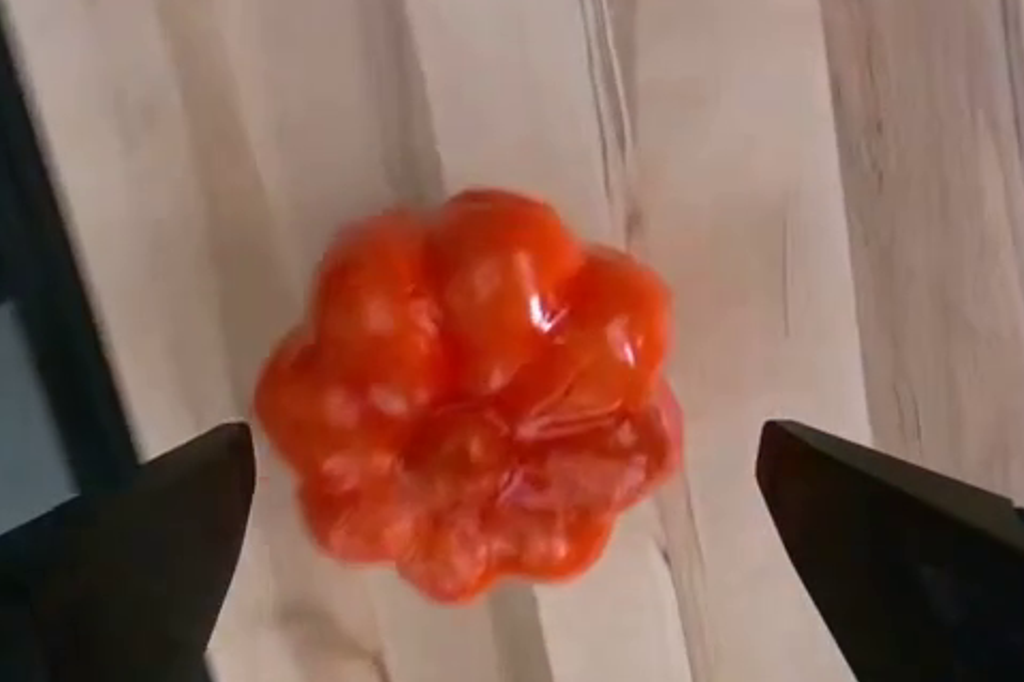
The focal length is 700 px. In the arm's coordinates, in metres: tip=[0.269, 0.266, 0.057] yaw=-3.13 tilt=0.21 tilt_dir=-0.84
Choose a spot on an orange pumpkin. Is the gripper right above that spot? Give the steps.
Orange pumpkin: pixel (473, 383)
Spot straight below the gripper: (521, 437)
Error right in the picture ≈ -0.008 m
Error up in the picture ≈ 0.009 m
Picture right, in the arm's axes = (cos(yaw), sin(yaw)) = (cos(-3.13), sin(-3.13)) = (-1.000, -0.012)
Picture up, in the arm's axes = (-sin(yaw), cos(yaw)) = (0.012, -1.000)
Move = error right * picture right + error up * picture up = -0.008 * (-1.000, -0.012) + 0.009 * (0.012, -1.000) = (0.008, -0.009) m
Target = tip + move = (0.269, 0.266) + (0.008, -0.009) = (0.277, 0.257) m
Distance to move = sqrt(0.008^2 + (-0.009)^2) = 0.012 m
Lined up (within 0.02 m)? 0.012 < 0.02, so yes
